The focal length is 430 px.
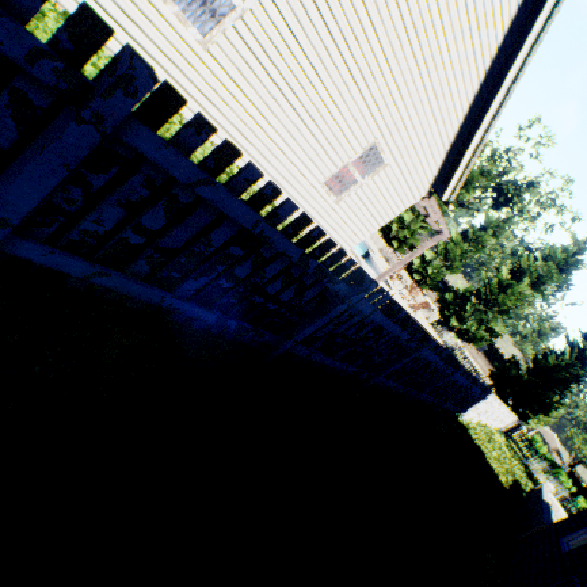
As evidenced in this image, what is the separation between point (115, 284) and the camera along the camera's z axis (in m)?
2.53

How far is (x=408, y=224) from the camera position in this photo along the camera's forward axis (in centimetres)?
4053

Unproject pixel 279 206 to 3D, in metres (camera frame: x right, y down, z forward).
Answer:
(-0.08, -0.53, 2.66)

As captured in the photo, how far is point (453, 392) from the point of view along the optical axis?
10456 millimetres

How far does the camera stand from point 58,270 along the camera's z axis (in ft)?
7.45

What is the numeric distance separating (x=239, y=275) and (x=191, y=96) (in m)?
5.11

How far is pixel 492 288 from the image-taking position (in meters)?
36.1

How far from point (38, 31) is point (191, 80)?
3165 mm

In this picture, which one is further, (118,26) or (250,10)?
(250,10)

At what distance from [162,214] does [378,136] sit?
808cm

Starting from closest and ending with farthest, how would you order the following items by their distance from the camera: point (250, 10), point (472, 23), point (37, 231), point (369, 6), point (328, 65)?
1. point (37, 231)
2. point (250, 10)
3. point (369, 6)
4. point (328, 65)
5. point (472, 23)

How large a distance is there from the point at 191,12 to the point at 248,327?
17.2ft

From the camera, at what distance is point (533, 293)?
34921 millimetres

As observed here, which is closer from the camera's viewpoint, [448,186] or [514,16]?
[514,16]

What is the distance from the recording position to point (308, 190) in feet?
32.2

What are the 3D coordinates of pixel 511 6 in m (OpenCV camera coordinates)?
(4.08, -5.35, 8.12)

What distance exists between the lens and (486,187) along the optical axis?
54.8 m

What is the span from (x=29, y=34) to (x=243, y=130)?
6.77 m

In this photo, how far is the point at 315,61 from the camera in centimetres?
737

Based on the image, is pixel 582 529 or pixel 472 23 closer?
pixel 582 529

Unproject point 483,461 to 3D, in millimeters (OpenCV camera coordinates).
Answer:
(5588, 4960, 12739)

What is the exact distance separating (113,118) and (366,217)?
10335 mm

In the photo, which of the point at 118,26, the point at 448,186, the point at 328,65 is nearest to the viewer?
the point at 118,26
